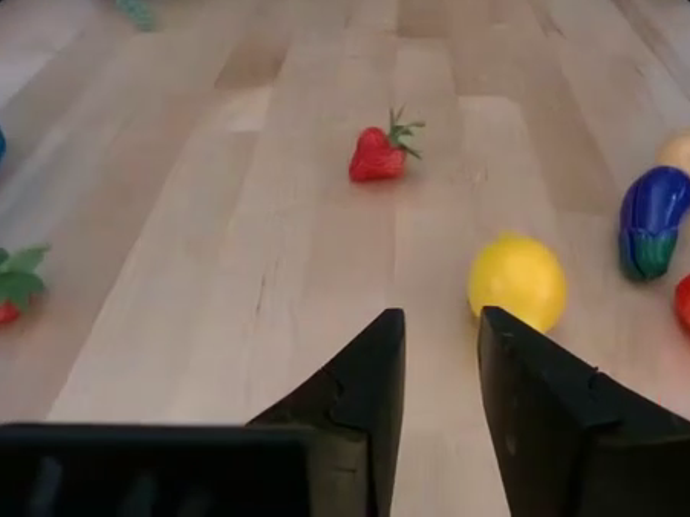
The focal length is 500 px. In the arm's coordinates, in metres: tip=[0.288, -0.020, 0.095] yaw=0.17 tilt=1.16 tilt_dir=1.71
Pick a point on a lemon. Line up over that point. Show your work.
Lemon: at (516, 282)
Where the gripper would land: (402, 499)
Gap right in the image ≈ 0.046 m
Gap up in the image ≈ 0.074 m
Image right, in the arm's axes = (cos(yaw), sin(yaw)) = (cos(0.17), sin(0.17)) = (0.986, 0.169)
Image up, in the arm's axes = (-sin(yaw), cos(yaw)) = (-0.169, 0.986)
Move = gap right × image right + gap up × image up = 0.046 × (0.986, 0.169) + 0.074 × (-0.169, 0.986) = (0.033, 0.081) m
New position = tip + move = (0.288, -0.020) + (0.033, 0.081) = (0.321, 0.061) m
Length of the move = √(0.033² + 0.081²) = 0.087 m
Lined up before moving (within 0.02 m)? 0.087 ≥ 0.02, so no
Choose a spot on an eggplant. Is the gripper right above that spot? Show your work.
Eggplant: at (663, 193)
Where the gripper would land: (402, 499)
Gap right in the image ≈ 0.139 m
Gap up in the image ≈ 0.144 m
Image right, in the arm's axes = (cos(yaw), sin(yaw)) = (cos(0.17), sin(0.17)) = (0.986, 0.169)
Image up, in the arm's axes = (-sin(yaw), cos(yaw)) = (-0.169, 0.986)
Move = gap right × image right + gap up × image up = 0.139 × (0.986, 0.169) + 0.144 × (-0.169, 0.986) = (0.113, 0.165) m
New position = tip + move = (0.288, -0.020) + (0.113, 0.165) = (0.401, 0.145) m
Length of the move = √(0.113² + 0.165²) = 0.200 m
Lined up (within 0.02 m)? 0.200 ≥ 0.02, so no
